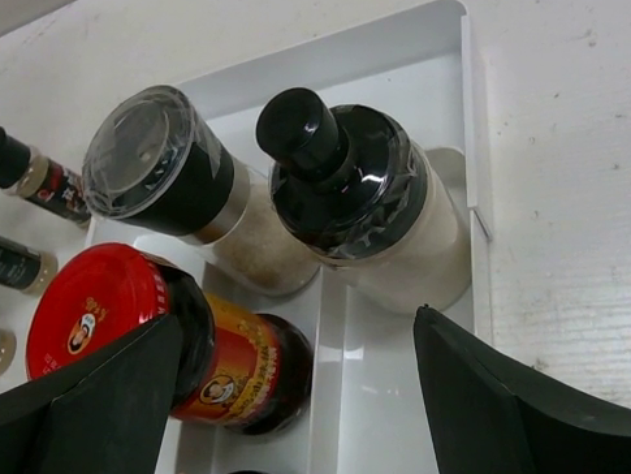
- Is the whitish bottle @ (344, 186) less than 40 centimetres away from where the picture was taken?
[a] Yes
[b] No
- a
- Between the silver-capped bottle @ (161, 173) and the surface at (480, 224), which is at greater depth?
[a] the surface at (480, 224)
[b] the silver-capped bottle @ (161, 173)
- a
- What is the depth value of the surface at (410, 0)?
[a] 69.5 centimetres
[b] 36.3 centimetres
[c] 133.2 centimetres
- b
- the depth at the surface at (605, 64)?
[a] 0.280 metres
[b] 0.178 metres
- a
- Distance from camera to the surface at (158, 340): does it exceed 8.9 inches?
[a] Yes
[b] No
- b
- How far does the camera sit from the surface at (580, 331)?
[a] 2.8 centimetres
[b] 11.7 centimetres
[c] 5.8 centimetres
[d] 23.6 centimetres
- d
